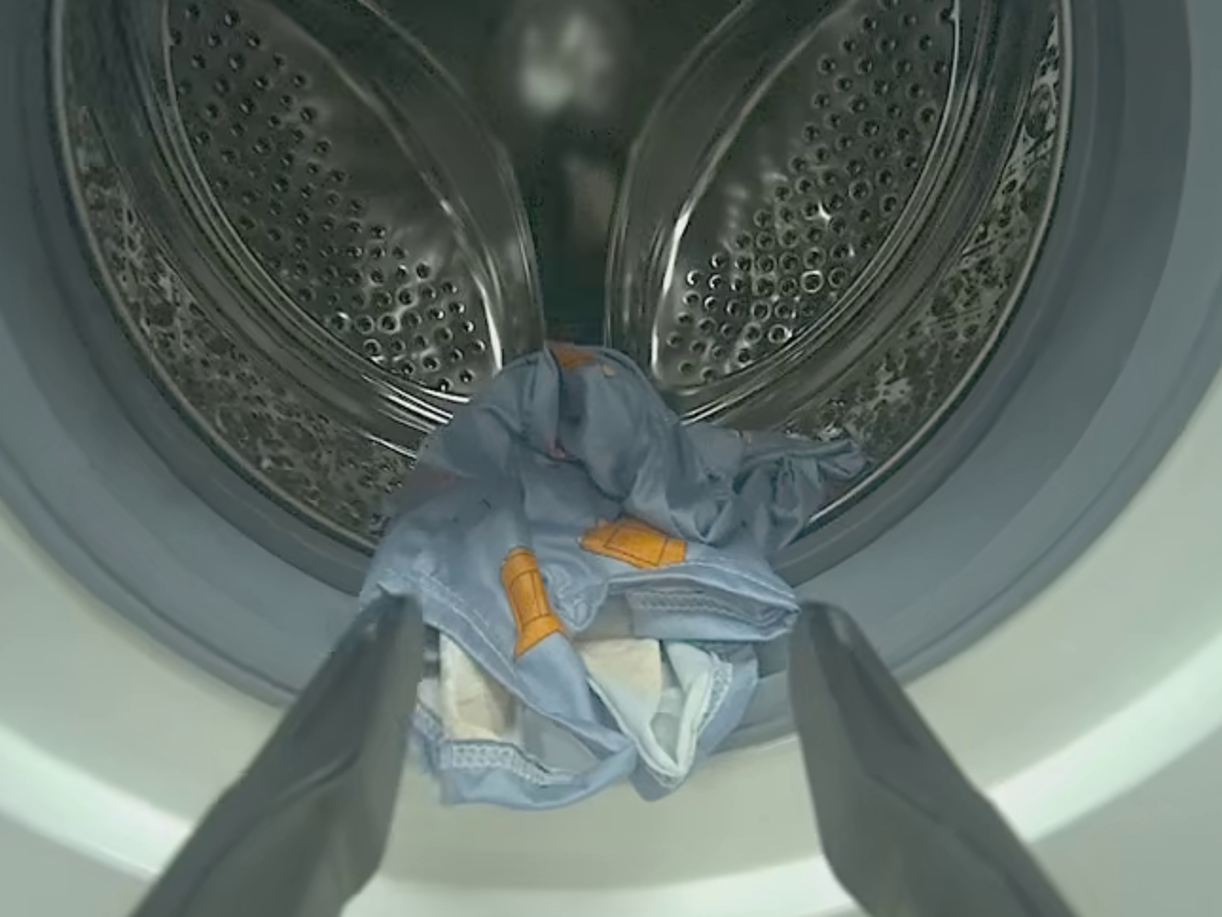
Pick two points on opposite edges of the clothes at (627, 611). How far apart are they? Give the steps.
Actual size ≈ 15.6 cm
Edges: (387, 506), (764, 671)
Apparent size = √((764 - 387)² + (671 - 506)²) = 412 px
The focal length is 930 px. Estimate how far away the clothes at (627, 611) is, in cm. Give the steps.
Depth = focal length × actual size / apparent size = 930 × 15.6 / 412 = 35.2 cm
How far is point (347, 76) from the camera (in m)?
0.521
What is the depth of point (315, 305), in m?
0.613
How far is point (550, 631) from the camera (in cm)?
31.4
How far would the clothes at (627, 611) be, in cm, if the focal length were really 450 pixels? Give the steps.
Depth = focal length × actual size / apparent size = 450 × 15.6 / 412 = 17.0 cm
